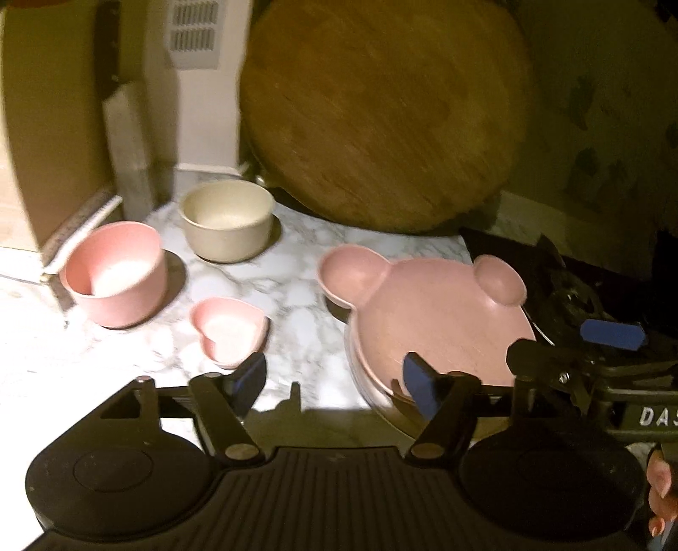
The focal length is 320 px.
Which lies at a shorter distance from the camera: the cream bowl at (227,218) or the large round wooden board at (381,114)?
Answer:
The large round wooden board is the nearer one.
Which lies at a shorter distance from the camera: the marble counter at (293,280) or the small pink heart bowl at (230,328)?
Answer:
The small pink heart bowl is the nearer one.
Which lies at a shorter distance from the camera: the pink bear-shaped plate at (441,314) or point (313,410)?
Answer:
Point (313,410) is the nearer one.
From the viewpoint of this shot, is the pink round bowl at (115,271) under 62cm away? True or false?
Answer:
True
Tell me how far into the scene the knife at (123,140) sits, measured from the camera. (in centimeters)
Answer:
29.0cm from the camera.
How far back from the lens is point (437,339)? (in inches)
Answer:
Its depth is about 11.8in.
